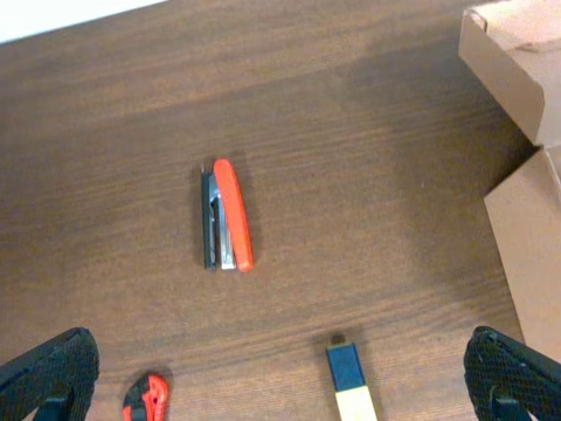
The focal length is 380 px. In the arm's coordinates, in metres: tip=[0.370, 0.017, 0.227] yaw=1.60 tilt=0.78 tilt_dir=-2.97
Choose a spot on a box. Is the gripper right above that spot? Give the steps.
Box: at (560, 56)
Going straight down, the gripper lands at: (322, 337)
Gap right in the image ≈ 0.188 m
Gap up in the image ≈ 0.203 m
Image right, in the arm's axes = (cos(yaw), sin(yaw)) = (cos(1.60), sin(1.60)) = (-0.029, 1.000)
Image up, in the arm's axes = (-sin(yaw), cos(yaw)) = (-1.000, -0.029)
Move = gap right × image right + gap up × image up = 0.188 × (-0.029, 1.000) + 0.203 × (-1.000, -0.029) = (-0.208, 0.182) m
Target = tip + move = (0.370, 0.017) + (-0.208, 0.182) = (0.162, 0.199) m
Length of the move = √((-0.208)² + 0.182²) = 0.276 m
Lined up (within 0.02 m)? 0.276 ≥ 0.02, so no
